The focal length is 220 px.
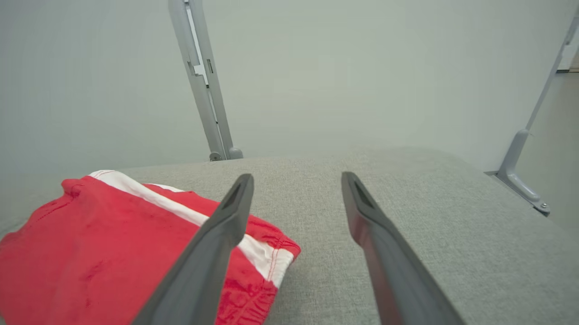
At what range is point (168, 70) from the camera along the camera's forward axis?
1.907 ft

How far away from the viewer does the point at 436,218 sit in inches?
9.43

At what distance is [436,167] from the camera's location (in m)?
0.334

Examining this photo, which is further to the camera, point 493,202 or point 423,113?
point 423,113

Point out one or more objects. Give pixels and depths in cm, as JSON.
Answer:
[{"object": "garment", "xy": [100, 244], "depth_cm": 20.4}]

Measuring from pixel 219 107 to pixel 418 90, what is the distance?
1.886 feet

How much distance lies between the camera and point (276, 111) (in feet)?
2.159

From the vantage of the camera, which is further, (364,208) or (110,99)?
(110,99)

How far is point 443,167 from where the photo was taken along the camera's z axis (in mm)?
334

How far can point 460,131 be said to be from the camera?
698 millimetres

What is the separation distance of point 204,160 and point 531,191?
3.523 ft

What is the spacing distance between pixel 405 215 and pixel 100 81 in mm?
777

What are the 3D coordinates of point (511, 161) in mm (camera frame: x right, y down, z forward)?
(754, 0, 733)

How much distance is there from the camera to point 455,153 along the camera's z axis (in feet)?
2.415

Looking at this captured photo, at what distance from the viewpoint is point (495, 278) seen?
0.178 metres

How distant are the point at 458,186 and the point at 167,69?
0.676 m

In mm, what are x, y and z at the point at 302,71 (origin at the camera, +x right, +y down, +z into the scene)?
(36, -245, 602)

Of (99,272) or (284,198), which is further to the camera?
(284,198)
